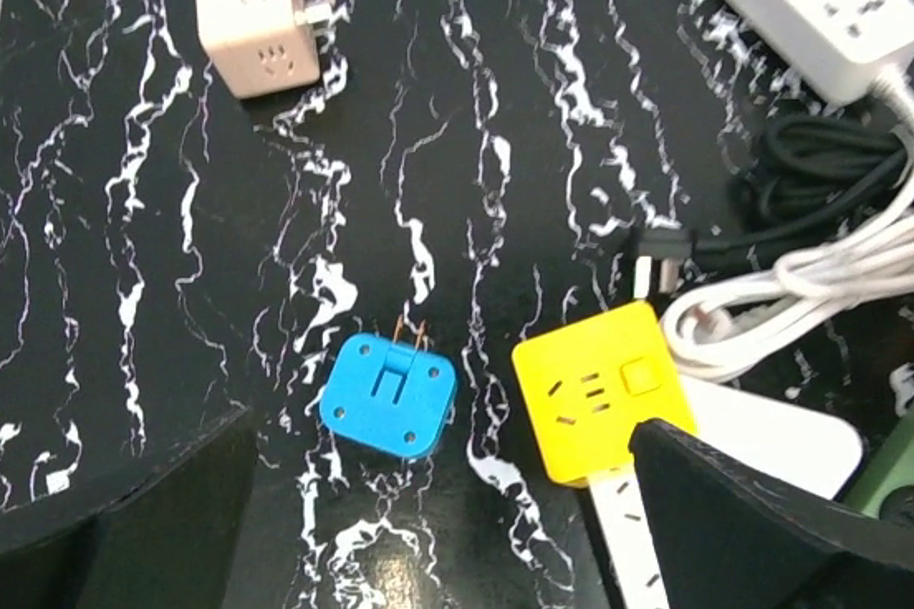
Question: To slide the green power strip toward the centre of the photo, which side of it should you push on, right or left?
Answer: Right.

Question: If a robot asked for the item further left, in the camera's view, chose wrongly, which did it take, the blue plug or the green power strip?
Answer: The green power strip.

